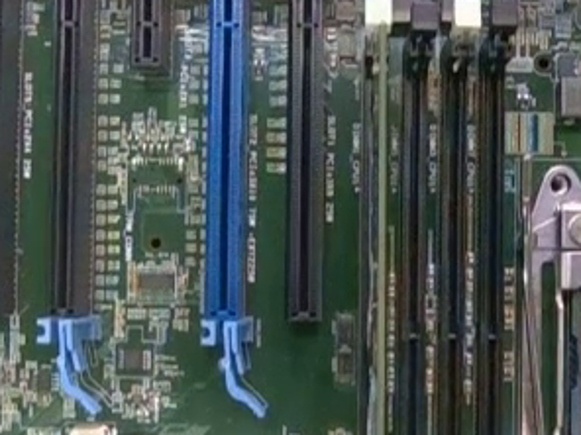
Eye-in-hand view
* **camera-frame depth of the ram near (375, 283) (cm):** 20.2
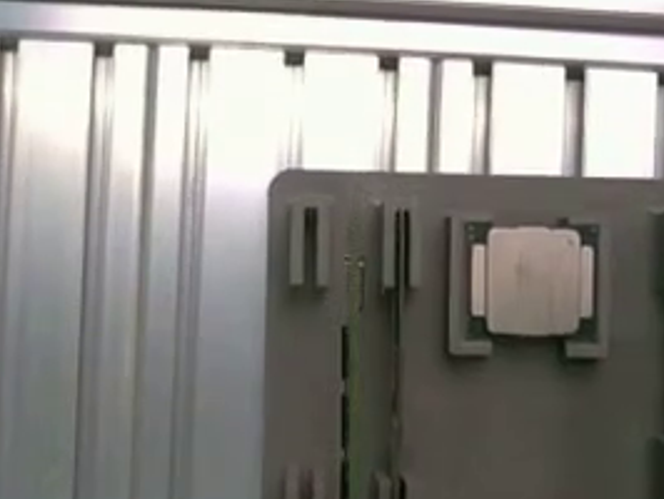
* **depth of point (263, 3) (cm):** 42.6
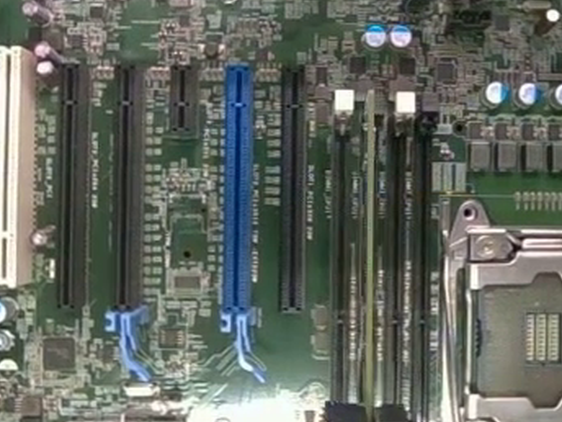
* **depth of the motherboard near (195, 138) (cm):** 24.6
